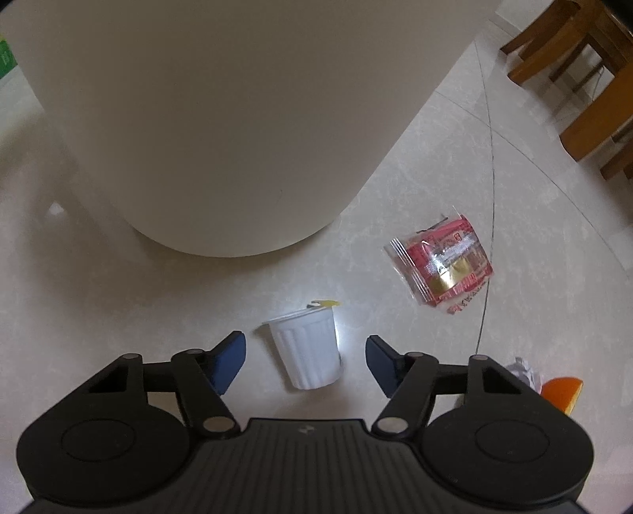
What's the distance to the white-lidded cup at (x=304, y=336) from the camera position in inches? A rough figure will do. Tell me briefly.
The white-lidded cup at (x=304, y=336) sits about 7 inches away.

